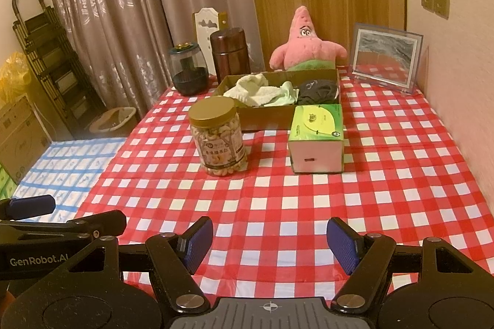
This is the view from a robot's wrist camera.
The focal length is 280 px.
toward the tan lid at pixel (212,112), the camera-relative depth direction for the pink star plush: closer
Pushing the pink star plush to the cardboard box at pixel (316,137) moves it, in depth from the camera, closer
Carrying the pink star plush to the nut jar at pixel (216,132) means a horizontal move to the left in the frame.
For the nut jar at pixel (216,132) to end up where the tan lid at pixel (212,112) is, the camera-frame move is 0.007 meters to the left, 0.036 meters up and 0.006 meters back.
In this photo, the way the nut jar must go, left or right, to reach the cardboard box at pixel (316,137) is right.
